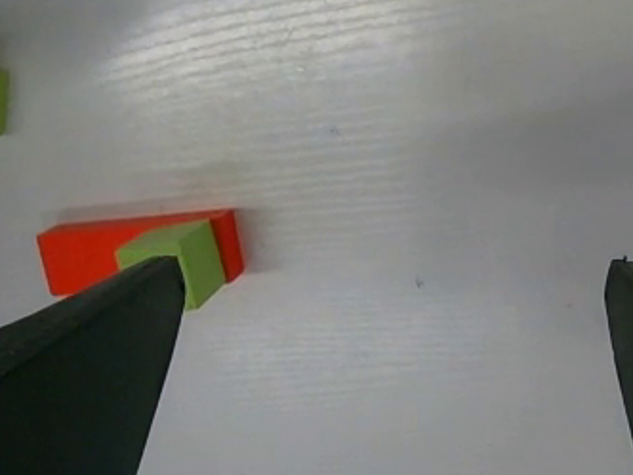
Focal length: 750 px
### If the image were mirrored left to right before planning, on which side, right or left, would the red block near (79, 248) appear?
right

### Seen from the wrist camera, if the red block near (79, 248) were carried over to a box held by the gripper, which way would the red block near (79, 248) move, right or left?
right

